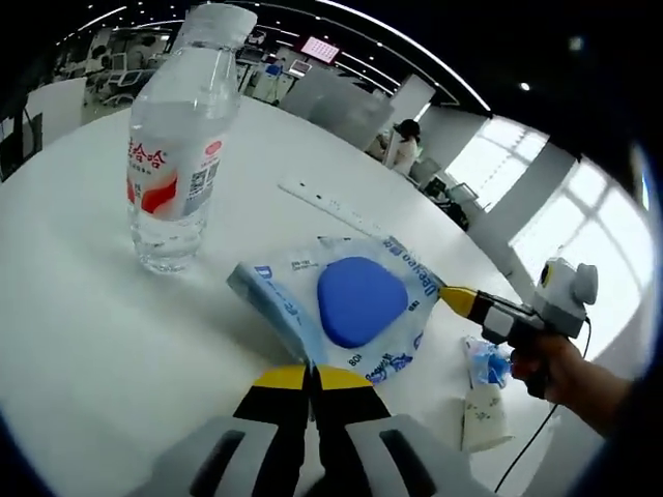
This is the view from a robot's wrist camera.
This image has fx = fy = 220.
(1) Next, the distance between the red-and-white label at pixel (x=170, y=155) and the small crumpled blue-and-white wrapper at pixel (x=484, y=393). Measure in cm. Round it.
Solution: Roughly 36 centimeters.
(2) Next, the distance between the point at (x=206, y=351) and the point at (x=150, y=180). Measure in cm. Round it.
Solution: Roughly 12 centimeters.
(3) Next, the distance between the point at (x=247, y=149) and the point at (x=186, y=246). Measure in cm. Round it.
Solution: Roughly 25 centimeters.
